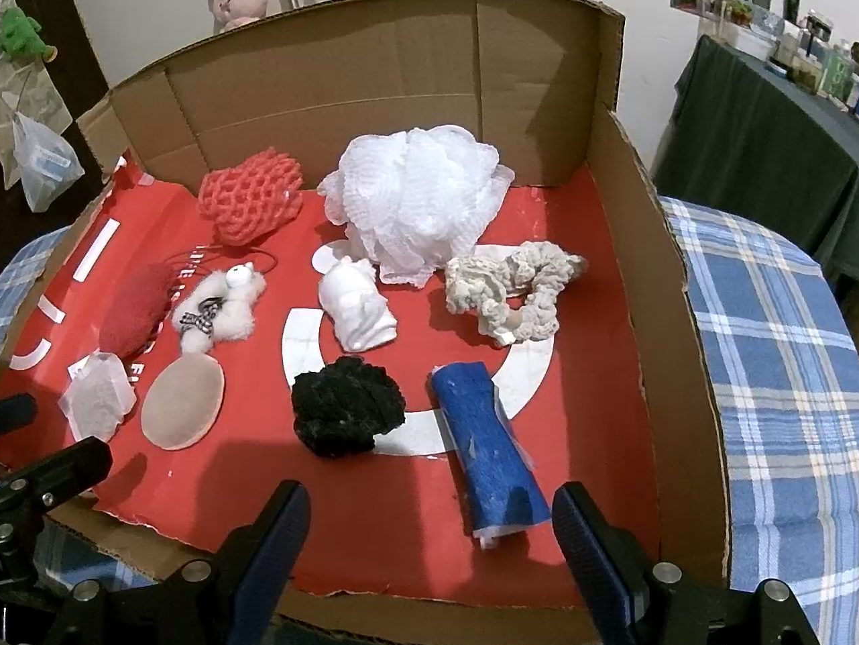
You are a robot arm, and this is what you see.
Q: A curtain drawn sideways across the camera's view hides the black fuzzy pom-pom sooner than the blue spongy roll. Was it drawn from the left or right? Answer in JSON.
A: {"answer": "left"}
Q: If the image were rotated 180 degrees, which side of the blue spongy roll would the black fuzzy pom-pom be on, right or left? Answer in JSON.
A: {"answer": "right"}
